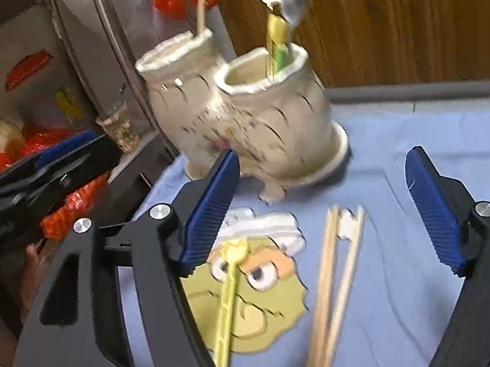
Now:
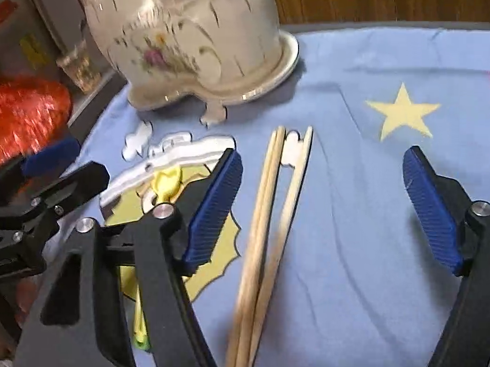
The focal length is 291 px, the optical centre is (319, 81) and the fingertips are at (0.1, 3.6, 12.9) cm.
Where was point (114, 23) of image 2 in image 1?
[182, 113]
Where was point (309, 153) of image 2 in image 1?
[363, 229]
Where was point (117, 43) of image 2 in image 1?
[185, 130]
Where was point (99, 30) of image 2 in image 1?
[165, 117]
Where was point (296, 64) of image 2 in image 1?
[346, 152]
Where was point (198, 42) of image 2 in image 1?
[268, 139]
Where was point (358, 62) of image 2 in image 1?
[398, 148]
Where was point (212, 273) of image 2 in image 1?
[283, 324]
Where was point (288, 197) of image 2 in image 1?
[347, 264]
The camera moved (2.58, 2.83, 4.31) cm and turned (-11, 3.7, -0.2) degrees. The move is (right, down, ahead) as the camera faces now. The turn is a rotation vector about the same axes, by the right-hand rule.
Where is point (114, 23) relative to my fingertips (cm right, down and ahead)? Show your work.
In image 1: (182, 113)
Lens distortion: too large to triangulate
Depth by eye ≈ 17.9 cm
Right of the camera ≈ -15.8 cm
Down from the camera ≈ -4.4 cm
From the fingertips = (right, down, depth) - fingertips = (-15.8, -4.4, 17.9) - (0.1, 3.6, 12.9) = (-15.9, -8.0, 5.0) cm
Would the fingertips close on that exact spot? no
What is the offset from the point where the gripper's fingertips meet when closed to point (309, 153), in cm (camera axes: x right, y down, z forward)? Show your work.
In image 1: (363, 229)
Lens distortion: too large to triangulate
Depth by eye ≈ 18.3 cm
Right of the camera ≈ -0.6 cm
Down from the camera ≈ 4.7 cm
From the fingertips = (right, down, depth) - fingertips = (-0.6, 4.7, 18.3) - (0.1, 3.6, 12.9) = (-0.7, 1.1, 5.4) cm
Would the fingertips close on that exact spot? no
